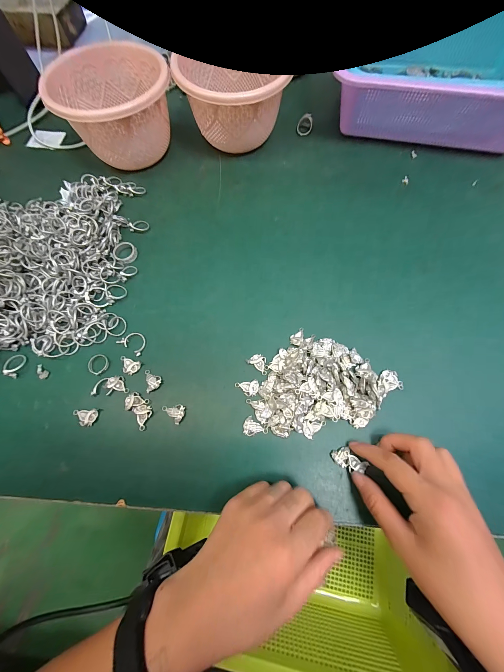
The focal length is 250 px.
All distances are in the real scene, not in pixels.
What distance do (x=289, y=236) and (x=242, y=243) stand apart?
6.1 cm

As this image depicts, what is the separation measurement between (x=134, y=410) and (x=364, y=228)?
1.117 ft

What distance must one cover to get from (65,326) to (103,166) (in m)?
0.249

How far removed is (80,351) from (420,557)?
335 mm

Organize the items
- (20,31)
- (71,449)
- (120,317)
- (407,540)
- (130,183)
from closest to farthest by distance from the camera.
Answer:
(407,540)
(71,449)
(120,317)
(130,183)
(20,31)

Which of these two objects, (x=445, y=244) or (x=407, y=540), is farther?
(x=445, y=244)

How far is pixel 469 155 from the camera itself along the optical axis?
35.7cm

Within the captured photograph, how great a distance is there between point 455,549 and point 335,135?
500 mm

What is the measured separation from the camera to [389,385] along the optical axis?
0.241 meters

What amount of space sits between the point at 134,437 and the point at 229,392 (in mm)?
99

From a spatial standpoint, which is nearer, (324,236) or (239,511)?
(239,511)

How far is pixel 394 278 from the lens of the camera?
289 mm

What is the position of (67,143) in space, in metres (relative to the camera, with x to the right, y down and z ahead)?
(-0.299, -0.311, 0.399)

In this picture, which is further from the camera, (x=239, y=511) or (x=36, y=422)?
(x=36, y=422)

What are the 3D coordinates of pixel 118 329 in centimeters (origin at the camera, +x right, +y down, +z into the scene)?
(-14.6, -0.7, 27.1)

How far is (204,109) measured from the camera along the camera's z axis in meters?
0.306

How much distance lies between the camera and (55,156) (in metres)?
0.375

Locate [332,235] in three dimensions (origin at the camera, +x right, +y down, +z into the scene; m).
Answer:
(0.102, -0.128, 0.312)

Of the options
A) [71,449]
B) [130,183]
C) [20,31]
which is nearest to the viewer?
[71,449]

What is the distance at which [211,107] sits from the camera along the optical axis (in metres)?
0.300

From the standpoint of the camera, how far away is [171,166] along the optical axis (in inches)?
14.55

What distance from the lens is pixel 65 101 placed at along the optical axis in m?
0.323

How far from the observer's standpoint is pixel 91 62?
0.323 meters
